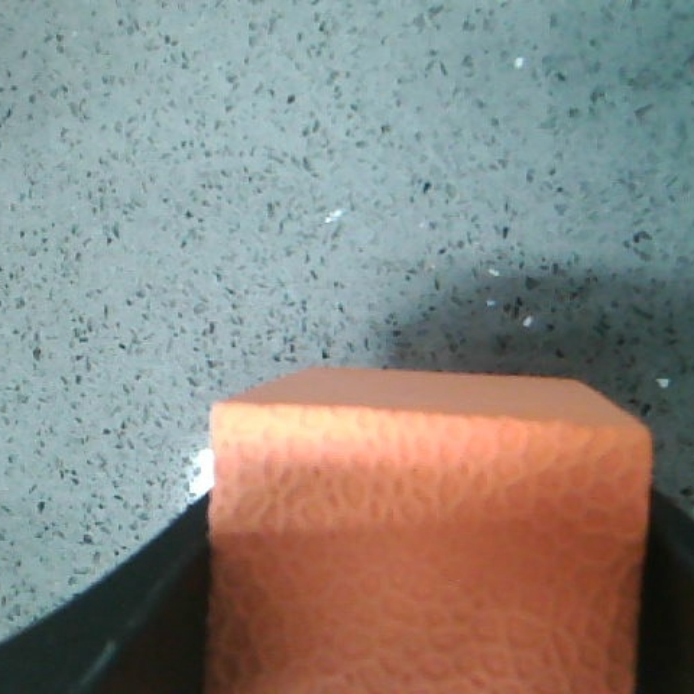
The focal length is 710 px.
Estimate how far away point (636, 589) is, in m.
0.088
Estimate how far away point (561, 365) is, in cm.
17.5
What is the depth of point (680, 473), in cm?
17.0
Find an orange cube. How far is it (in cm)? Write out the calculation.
Location: (427, 534)
Edge pixels: (210, 531), (645, 531)
Size in the image = 645 − 210 = 435 px
Real size ≈ 5.5 cm
Depth = focal length × real size ÷ size in the image = 710 × 5.5 ÷ 435 = 9.0 cm
